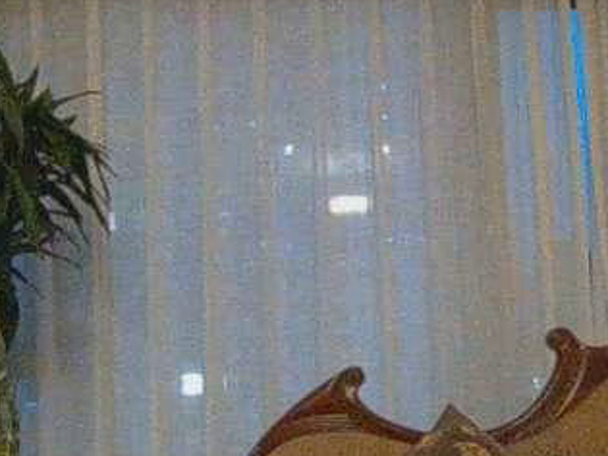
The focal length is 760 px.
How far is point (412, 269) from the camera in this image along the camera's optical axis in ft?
8.746

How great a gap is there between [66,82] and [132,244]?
0.598m

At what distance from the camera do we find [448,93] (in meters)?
2.721

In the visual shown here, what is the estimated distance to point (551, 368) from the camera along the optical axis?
2.539m

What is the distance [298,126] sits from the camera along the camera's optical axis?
2.728m

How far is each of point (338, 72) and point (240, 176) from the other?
19.89 inches

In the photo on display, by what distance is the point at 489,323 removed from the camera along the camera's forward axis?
8.617 feet

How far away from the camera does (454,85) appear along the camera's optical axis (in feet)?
8.933

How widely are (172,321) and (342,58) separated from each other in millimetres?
1089

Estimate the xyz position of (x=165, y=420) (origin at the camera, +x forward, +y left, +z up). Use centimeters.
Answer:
(258.6, 46.5, -64.9)

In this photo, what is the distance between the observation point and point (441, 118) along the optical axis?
8.901 ft

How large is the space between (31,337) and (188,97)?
96.3cm

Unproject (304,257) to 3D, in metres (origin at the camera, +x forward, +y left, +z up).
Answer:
(2.679, -0.004, -0.107)

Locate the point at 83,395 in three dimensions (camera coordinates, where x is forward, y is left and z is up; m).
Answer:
(2.591, 0.728, -0.559)

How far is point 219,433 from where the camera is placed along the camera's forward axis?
8.470 feet

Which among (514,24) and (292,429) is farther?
(514,24)

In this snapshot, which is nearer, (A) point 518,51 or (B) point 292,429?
(B) point 292,429

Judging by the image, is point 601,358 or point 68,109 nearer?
point 601,358

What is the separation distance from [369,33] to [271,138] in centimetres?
51.0

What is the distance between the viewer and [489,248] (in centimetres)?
265.9

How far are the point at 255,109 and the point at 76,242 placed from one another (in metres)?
0.760
